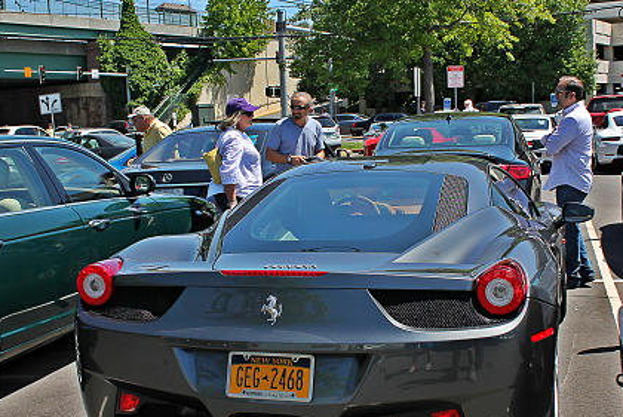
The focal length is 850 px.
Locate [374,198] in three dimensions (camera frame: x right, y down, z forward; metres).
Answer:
(0.31, -0.05, 4.21)

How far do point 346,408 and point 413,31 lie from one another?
29.5m

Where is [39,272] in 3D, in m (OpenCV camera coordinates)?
(-1.72, 0.40, 5.40)

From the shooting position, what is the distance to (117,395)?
3548mm

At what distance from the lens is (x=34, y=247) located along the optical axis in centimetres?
540

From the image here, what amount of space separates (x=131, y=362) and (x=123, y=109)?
61804 mm

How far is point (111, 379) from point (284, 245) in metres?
0.93

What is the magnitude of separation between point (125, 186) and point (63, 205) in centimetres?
98

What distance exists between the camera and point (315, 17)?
4154cm

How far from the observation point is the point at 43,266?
214 inches

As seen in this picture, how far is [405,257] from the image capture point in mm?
3434

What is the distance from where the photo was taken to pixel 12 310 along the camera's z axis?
515 cm

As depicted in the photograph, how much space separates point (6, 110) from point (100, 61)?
1380 cm

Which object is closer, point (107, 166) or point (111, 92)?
point (107, 166)

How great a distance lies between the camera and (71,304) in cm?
571

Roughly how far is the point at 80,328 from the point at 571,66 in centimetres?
5793

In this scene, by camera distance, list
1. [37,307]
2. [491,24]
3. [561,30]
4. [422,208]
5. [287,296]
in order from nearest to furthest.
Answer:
[287,296], [422,208], [37,307], [491,24], [561,30]

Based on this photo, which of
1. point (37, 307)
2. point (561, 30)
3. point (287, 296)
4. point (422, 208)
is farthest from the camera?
point (561, 30)

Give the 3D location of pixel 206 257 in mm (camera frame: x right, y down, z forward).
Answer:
(-457, 214, 3715)

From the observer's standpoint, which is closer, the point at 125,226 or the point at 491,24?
the point at 125,226

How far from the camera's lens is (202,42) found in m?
71.0

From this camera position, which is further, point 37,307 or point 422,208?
point 37,307

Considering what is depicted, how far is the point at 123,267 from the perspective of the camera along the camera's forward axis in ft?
12.2
